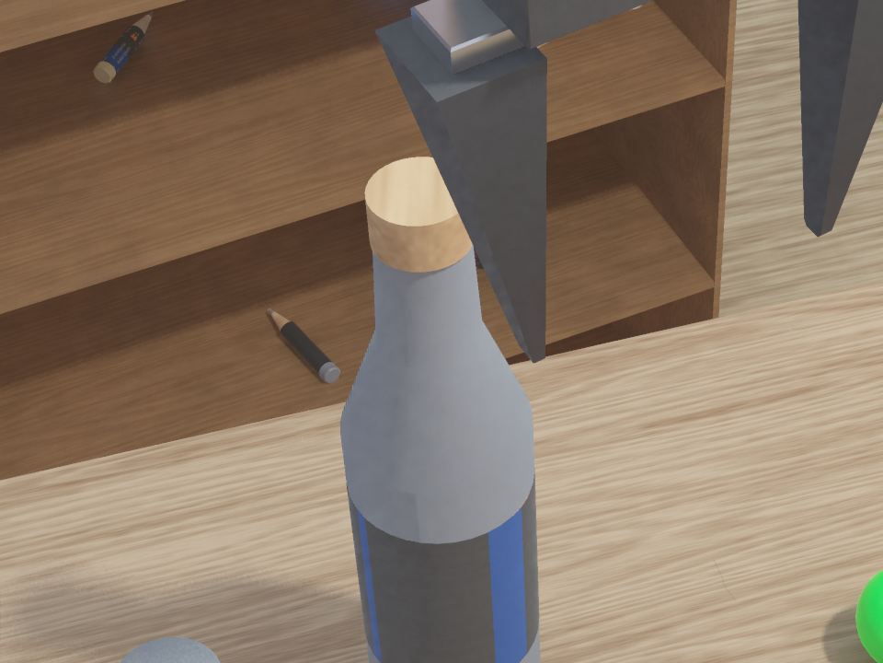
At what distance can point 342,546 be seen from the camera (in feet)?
2.562

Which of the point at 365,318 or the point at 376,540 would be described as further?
the point at 365,318

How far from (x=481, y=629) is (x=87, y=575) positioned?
0.614 ft

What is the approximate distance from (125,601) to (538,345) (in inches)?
14.94

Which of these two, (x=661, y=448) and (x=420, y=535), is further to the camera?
(x=661, y=448)

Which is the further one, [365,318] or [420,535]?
[365,318]

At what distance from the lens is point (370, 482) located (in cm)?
62.2

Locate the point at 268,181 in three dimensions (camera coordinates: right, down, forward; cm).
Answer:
(-12.4, -10.7, 145.9)

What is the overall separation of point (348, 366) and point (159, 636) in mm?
860

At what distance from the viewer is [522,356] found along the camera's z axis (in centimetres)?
189.6

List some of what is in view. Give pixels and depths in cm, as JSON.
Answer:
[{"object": "bottle", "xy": [438, 447], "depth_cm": 60.7}]

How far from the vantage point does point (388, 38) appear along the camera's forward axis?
374 mm

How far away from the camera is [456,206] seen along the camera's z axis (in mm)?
405

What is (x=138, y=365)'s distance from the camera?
162.3 cm

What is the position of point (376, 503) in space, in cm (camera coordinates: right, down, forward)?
(-2.0, 5.3, 62.7)

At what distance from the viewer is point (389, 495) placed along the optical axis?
620 mm

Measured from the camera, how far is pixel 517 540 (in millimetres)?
646

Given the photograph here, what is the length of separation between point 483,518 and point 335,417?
0.213m
